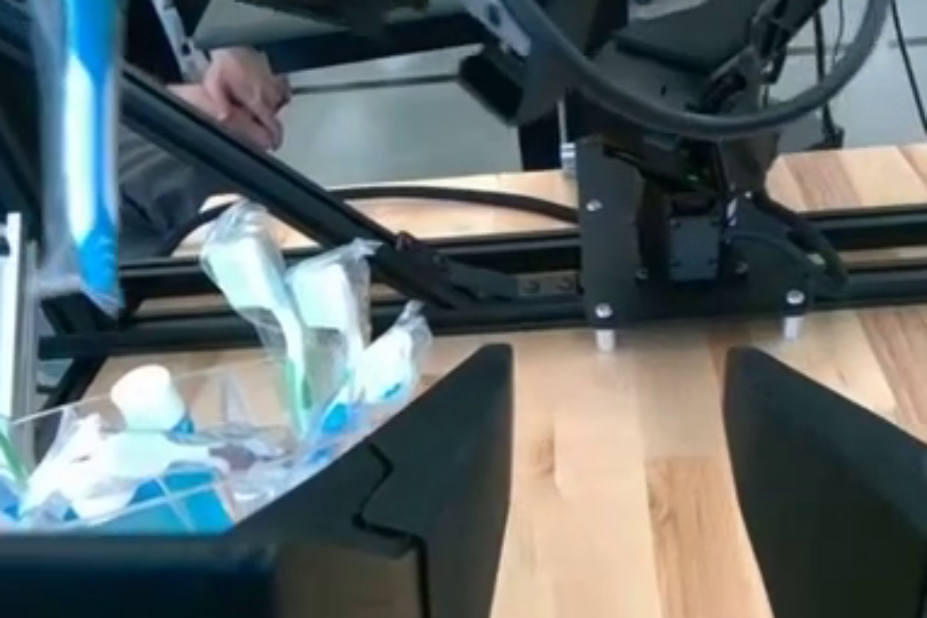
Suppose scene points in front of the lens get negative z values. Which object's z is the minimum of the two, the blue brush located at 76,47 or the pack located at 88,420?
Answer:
the pack
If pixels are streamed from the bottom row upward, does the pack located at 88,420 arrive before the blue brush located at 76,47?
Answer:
yes
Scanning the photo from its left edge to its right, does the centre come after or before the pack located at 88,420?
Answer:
after
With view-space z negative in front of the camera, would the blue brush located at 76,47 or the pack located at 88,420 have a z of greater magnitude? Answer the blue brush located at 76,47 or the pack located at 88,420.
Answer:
the pack
